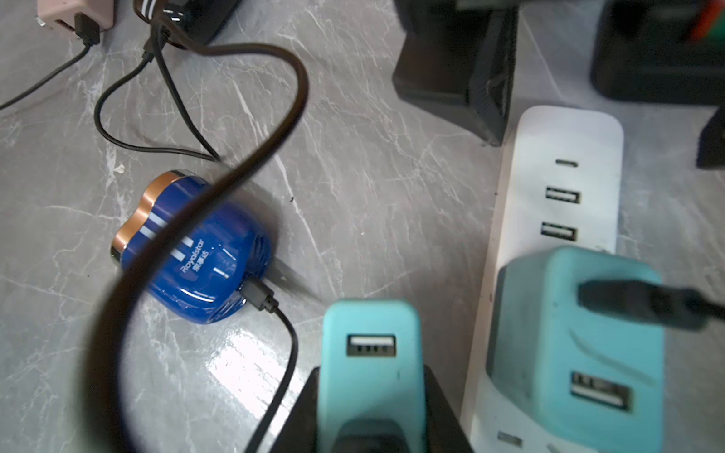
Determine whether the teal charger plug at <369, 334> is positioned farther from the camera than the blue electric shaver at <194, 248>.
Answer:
no
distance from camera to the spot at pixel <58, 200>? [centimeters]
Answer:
about 20.7 centimeters
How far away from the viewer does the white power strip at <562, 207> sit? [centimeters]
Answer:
about 11.8 centimeters
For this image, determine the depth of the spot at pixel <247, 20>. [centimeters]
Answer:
about 20.5 centimeters
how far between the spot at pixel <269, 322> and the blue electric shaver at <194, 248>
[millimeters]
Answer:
about 51 millimeters
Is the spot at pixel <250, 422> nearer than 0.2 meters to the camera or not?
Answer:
yes
